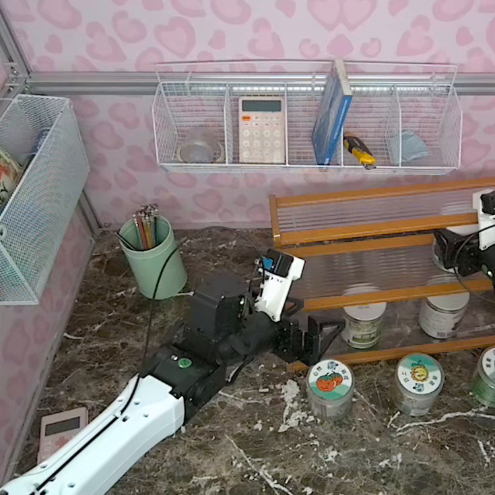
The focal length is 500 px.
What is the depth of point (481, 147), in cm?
110.7
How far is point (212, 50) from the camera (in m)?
0.945
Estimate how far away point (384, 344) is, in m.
1.019
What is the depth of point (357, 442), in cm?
89.1
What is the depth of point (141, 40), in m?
0.929
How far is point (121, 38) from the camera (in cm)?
92.7
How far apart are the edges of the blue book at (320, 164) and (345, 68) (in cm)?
18.1
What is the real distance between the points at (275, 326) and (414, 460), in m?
0.393
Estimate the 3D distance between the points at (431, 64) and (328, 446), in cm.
73.8
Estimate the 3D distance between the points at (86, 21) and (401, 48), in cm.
57.4
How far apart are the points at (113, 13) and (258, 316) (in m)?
0.620
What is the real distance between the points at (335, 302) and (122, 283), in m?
0.529
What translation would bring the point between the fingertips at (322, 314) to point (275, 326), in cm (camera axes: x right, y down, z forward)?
-6.7, 0.9, -8.5
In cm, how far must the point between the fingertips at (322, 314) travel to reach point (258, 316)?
12.1
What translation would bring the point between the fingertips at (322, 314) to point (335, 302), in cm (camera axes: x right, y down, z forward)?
2.4, -1.0, 11.8
